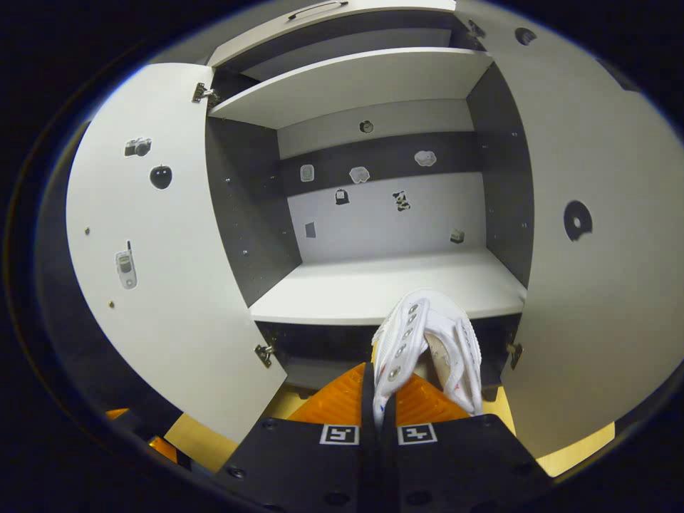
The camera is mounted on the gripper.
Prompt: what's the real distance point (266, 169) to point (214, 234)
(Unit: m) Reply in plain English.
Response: Measured in 3D, the distance from point (266, 169) to point (214, 234) is 0.257 metres.

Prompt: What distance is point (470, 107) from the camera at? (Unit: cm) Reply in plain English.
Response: The estimated depth of point (470, 107) from the camera is 36.0 centimetres.

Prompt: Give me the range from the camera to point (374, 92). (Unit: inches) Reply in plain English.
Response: Relative to the camera, point (374, 92) sits at a depth of 15.1 inches.

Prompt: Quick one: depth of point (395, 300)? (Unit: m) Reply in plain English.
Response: The distance from the camera to point (395, 300) is 0.354 metres.

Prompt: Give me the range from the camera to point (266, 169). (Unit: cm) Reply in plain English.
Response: From the lens, point (266, 169) is about 50.8 centimetres away.

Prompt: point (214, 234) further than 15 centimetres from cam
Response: yes

